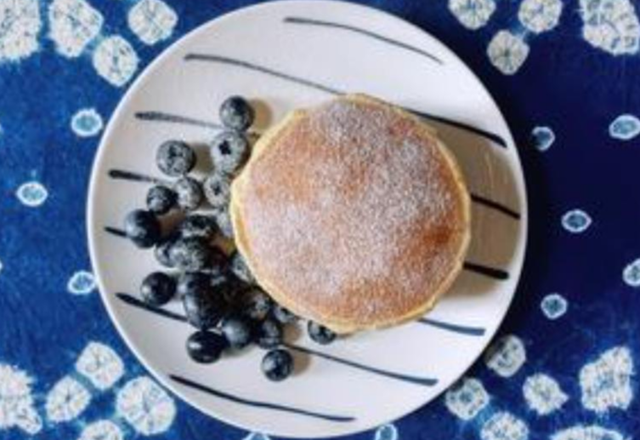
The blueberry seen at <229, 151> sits 74 centimeters from the camera.
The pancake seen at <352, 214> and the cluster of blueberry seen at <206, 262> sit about 7 centimeters from each other.
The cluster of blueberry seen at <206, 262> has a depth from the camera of 75 centimeters.
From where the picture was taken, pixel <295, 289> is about 73 centimeters away.
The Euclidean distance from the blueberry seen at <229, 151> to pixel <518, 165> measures 13 centimeters.
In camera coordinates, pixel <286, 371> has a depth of 76 centimeters.
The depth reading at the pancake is 72 centimeters.
